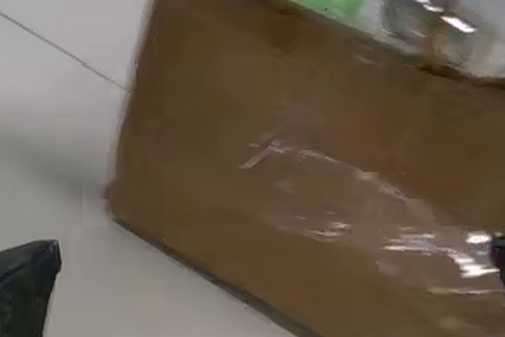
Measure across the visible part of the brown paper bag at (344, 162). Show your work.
Real size: about 13.1 cm
Edges: (296, 325), (380, 44)
Apparent size = sqrt((380 - 296)^2 + (325 - 44)^2) = 293 px
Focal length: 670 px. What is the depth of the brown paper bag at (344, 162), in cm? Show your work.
Depth = focal length * real size / apparent size = 670 * 13.1 / 293 = 30.0 cm
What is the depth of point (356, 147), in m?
0.288
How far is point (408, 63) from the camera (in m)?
0.274
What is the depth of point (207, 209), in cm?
32.2
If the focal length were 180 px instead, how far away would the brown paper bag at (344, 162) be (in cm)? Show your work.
Depth = focal length * real size / apparent size = 180 * 13.1 / 293 = 8.0 cm
